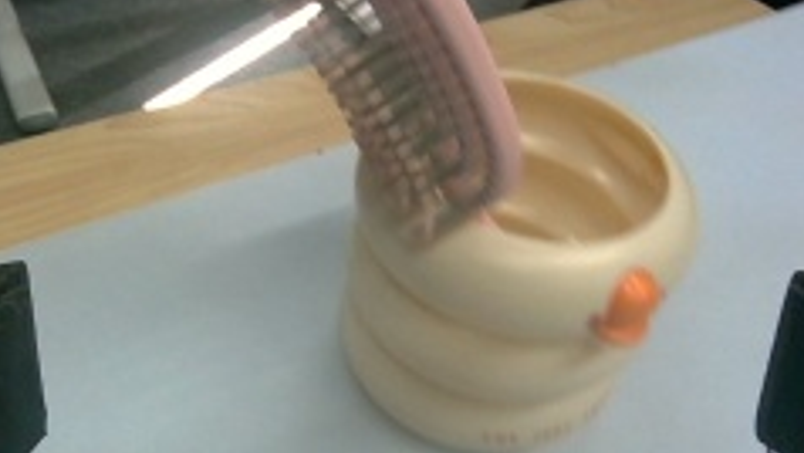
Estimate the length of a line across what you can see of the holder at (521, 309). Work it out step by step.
Actual size ≈ 12.5 cm
Edge pixels: (399, 420), (593, 95)
Apparent size = √((593 - 399)² + (420 - 95)²) = 378 px
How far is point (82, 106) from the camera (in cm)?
139.4
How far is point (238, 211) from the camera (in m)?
0.334
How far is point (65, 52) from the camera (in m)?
1.513
